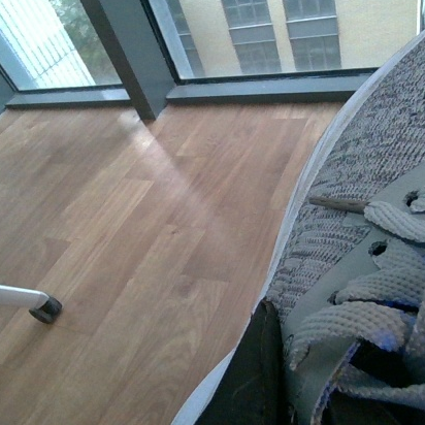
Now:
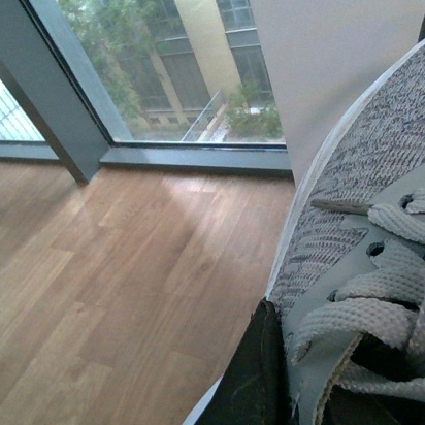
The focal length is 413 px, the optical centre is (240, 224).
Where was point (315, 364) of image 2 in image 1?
on the gripper
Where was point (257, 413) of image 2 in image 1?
on the gripper
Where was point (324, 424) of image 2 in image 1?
on the gripper
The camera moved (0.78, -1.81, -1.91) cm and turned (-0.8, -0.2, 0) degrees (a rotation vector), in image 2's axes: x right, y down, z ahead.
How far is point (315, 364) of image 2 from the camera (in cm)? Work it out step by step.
Match in image 1: it moves with the camera, so can't triangulate
Depth by eye ≈ 7.1 cm
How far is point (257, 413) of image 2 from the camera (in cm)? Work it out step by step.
Match in image 1: it moves with the camera, so can't triangulate
Depth by eye ≈ 6.3 cm
